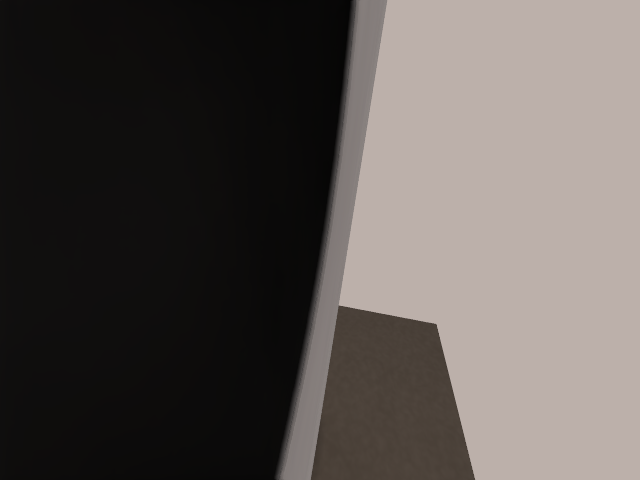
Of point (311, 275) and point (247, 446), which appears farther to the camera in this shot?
point (311, 275)

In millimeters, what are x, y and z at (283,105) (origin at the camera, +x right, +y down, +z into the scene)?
(-26, -97, 178)

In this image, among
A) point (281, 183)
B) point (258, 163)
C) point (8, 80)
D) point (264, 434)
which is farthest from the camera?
point (264, 434)

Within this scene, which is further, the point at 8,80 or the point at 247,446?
the point at 247,446

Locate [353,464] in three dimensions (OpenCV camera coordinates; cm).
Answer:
(19.8, 132.6, 146.7)

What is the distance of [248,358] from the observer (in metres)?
0.191

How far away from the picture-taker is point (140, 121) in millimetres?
69

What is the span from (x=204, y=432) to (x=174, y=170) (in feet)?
0.463

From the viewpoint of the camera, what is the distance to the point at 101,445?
0.073 m

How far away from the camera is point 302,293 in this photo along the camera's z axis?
407mm

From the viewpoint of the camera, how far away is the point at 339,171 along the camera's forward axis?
0.070ft

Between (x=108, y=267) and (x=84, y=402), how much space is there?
0.118 ft

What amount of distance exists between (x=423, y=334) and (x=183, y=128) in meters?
2.551

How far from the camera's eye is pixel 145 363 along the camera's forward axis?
0.279ft

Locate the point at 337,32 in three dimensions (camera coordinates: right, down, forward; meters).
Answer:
(0.024, -0.287, 0.344)

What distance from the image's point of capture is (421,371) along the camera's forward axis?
1.968 m

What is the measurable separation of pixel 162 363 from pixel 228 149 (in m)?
0.093

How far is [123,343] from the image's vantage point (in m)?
0.075

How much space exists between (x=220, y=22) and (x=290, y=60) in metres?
0.096

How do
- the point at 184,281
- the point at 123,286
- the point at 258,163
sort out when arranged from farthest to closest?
the point at 258,163, the point at 184,281, the point at 123,286

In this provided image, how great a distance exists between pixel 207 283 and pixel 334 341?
2.202m

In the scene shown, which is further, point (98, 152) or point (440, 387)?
point (440, 387)

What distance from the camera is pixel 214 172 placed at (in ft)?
0.352
